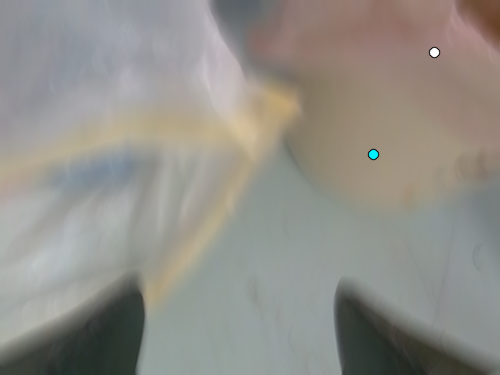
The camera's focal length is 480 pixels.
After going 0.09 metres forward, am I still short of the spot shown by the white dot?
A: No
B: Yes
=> B
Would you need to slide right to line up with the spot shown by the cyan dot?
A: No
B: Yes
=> B
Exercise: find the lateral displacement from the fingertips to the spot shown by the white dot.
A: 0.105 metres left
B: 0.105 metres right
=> B
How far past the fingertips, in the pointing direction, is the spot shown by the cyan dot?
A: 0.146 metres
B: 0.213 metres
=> B
